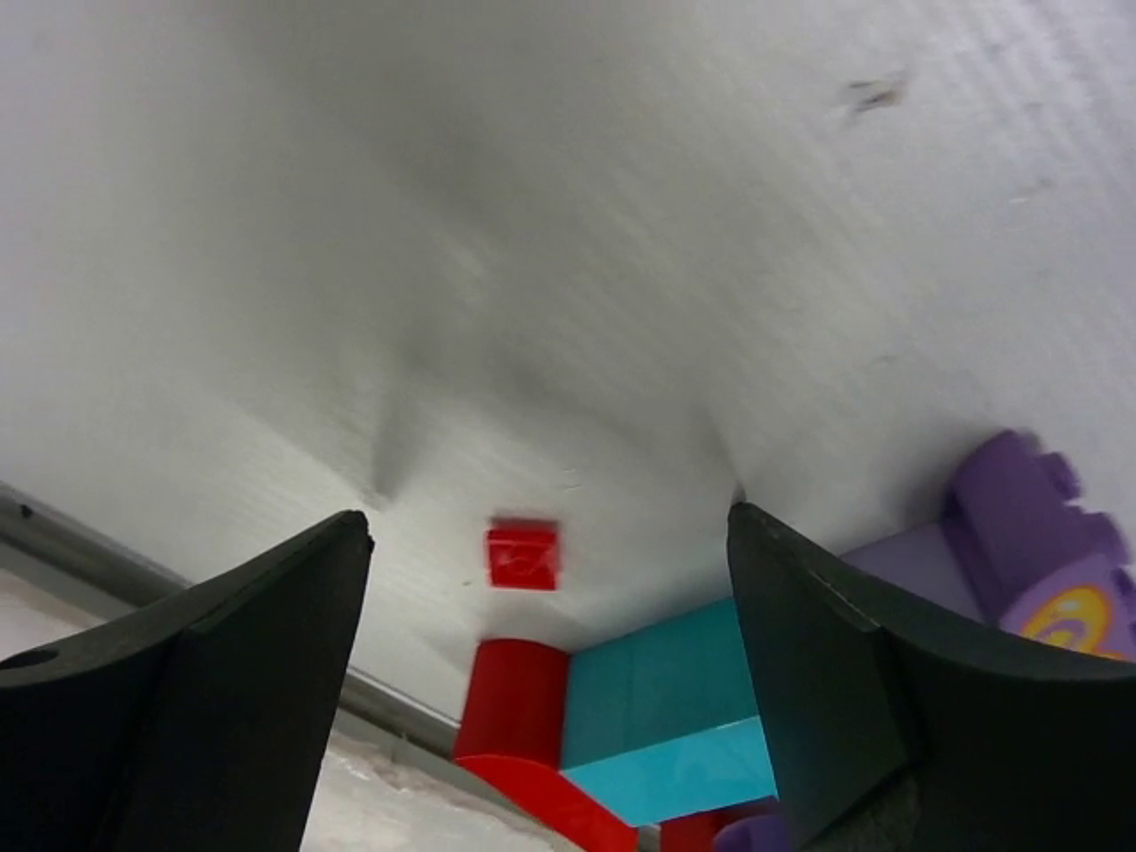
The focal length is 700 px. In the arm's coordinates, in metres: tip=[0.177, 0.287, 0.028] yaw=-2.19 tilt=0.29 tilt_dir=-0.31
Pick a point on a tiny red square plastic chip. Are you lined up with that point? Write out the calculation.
Tiny red square plastic chip: at (522, 552)
Going straight down, the gripper lands at: (548, 511)
Offset right in the image ≈ -0.005 m
Offset up in the image ≈ -0.010 m
Image right, in the arm's axes = (cos(yaw), sin(yaw)) = (cos(-2.19), sin(-2.19)) = (-0.580, -0.814)
Image up, in the arm's axes = (-sin(yaw), cos(yaw)) = (0.814, -0.580)
Move = offset right · image right + offset up · image up = -0.005 · (-0.580, -0.814) + (-0.010) · (0.814, -0.580) = (-0.005, 0.010) m
Target = tip + move = (0.177, 0.287) + (-0.005, 0.010) = (0.172, 0.297) m
Length of the move = √((-0.005)² + 0.010²) = 0.011 m
Lined up (within 0.02 m)? 0.011 < 0.02, so yes
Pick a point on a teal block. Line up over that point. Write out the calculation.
Teal block: at (666, 702)
Going straight down, the gripper lands at: (548, 511)
Offset right in the image ≈ 0.027 m
Offset up in the image ≈ -0.035 m
Image right, in the arm's axes = (cos(yaw), sin(yaw)) = (cos(-2.19), sin(-2.19)) = (-0.580, -0.814)
Image up, in the arm's axes = (-sin(yaw), cos(yaw)) = (0.814, -0.580)
Move = offset right · image right + offset up · image up = 0.027 · (-0.580, -0.814) + (-0.035) · (0.814, -0.580) = (-0.044, -0.002) m
Target = tip + move = (0.177, 0.287) + (-0.044, -0.002) = (0.133, 0.285) m
Length of the move = √((-0.044)² + (-0.002)²) = 0.044 m
Already lined up (within 0.02 m)? 0.044 ≥ 0.02, so no
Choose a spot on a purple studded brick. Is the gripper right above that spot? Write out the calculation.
Purple studded brick: at (1016, 519)
Going straight down, the gripper lands at: (548, 511)
Offset right in the image ≈ 0.085 m
Offset up in the image ≈ 0.019 m
Image right, in the arm's axes = (cos(yaw), sin(yaw)) = (cos(-2.19), sin(-2.19)) = (-0.580, -0.814)
Image up, in the arm's axes = (-sin(yaw), cos(yaw)) = (0.814, -0.580)
Move = offset right · image right + offset up · image up = 0.085 · (-0.580, -0.814) + 0.019 · (0.814, -0.580) = (-0.034, -0.080) m
Target = tip + move = (0.177, 0.287) + (-0.034, -0.080) = (0.143, 0.207) m
Length of the move = √((-0.034)² + (-0.080)²) = 0.087 m
Lined up (within 0.02 m)? 0.087 ≥ 0.02, so no
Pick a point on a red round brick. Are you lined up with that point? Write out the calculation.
Red round brick: at (515, 696)
Going straight down, the gripper lands at: (548, 511)
Offset right in the image ≈ -0.008 m
Offset up in the image ≈ -0.050 m
Image right, in the arm's axes = (cos(yaw), sin(yaw)) = (cos(-2.19), sin(-2.19)) = (-0.580, -0.814)
Image up, in the arm's axes = (-sin(yaw), cos(yaw)) = (0.814, -0.580)
Move = offset right · image right + offset up · image up = -0.008 · (-0.580, -0.814) + (-0.050) · (0.814, -0.580) = (-0.036, 0.036) m
Target = tip + move = (0.177, 0.287) + (-0.036, 0.036) = (0.141, 0.323) m
Length of the move = √((-0.036)² + 0.036²) = 0.051 m
Lined up (within 0.02 m)? 0.051 ≥ 0.02, so no
